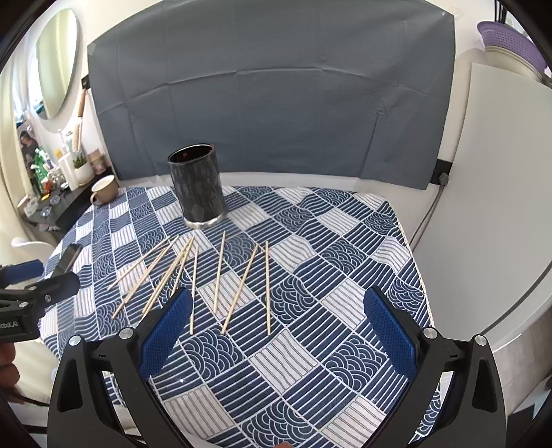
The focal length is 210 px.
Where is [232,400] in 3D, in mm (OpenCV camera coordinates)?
(-57, 226, 209)

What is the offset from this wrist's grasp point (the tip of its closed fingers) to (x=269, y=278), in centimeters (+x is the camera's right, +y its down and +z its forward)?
(-1.1, 4.9, 23.4)

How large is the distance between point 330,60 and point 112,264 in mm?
704

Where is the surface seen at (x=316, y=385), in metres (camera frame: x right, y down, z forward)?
(0.055, 0.209, 0.224)

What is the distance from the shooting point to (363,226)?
45.5 cm

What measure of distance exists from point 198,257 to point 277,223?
0.607 feet

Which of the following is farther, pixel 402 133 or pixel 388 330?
pixel 402 133

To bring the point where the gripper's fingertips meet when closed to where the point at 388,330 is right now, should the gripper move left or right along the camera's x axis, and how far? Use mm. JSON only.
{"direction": "right", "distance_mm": 50}

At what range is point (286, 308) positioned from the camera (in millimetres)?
318

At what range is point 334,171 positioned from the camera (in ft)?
1.940

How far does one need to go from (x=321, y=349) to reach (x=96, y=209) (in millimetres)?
787

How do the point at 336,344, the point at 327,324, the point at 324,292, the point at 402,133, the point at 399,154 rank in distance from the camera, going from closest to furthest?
the point at 336,344 < the point at 327,324 < the point at 324,292 < the point at 402,133 < the point at 399,154

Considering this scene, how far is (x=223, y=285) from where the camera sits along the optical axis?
0.352 m

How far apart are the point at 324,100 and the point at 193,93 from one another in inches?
13.90

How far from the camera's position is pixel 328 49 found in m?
0.360

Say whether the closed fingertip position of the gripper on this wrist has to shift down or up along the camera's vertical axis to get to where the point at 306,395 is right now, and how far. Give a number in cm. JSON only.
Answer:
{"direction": "down", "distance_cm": 18.2}

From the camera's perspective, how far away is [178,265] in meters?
0.382

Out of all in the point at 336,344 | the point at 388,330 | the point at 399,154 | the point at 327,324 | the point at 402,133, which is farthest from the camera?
the point at 399,154

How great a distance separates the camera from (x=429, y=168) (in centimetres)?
51.6

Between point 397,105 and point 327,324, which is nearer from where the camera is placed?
point 327,324

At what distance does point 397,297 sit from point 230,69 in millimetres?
630

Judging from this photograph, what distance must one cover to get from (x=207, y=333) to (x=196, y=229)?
248mm

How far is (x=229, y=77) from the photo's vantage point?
0.435 m

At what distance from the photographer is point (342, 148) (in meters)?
0.538

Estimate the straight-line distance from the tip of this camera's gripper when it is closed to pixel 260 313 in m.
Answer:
0.208

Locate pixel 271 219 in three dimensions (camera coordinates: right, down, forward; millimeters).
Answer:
(-10, -22, 482)

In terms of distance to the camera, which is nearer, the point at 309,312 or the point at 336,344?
the point at 336,344
